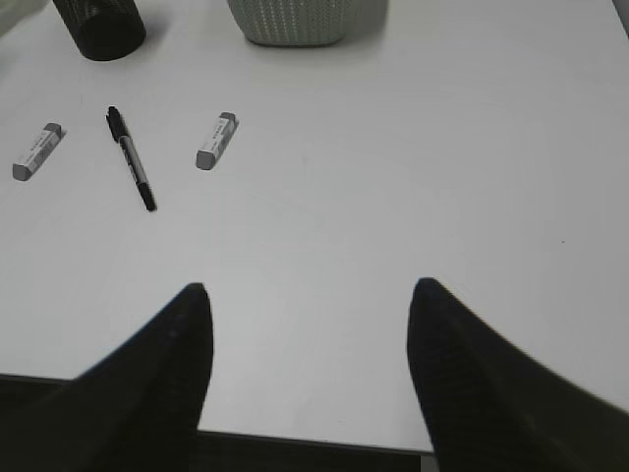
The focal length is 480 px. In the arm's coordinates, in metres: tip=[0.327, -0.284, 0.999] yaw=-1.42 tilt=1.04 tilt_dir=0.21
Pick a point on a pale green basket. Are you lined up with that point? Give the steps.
Pale green basket: at (269, 22)
Where the gripper would land if it went straight down: (344, 463)
Error right in the image ≈ -0.054 m
Error up in the image ≈ 0.401 m
Image right, in the arm's axes = (cos(yaw), sin(yaw)) = (cos(-1.42), sin(-1.42)) = (0.150, -0.989)
Image up, in the arm's axes = (-sin(yaw), cos(yaw)) = (0.989, 0.150)
Move = error right × image right + error up × image up = -0.054 × (0.150, -0.989) + 0.401 × (0.989, 0.150) = (0.388, 0.114) m
Target = tip + move = (0.327, -0.284) + (0.388, 0.114) = (0.715, -0.170) m
Length of the move = √(0.388² + 0.114²) = 0.404 m
Lined up (within 0.02 m)? 0.404 ≥ 0.02, so no
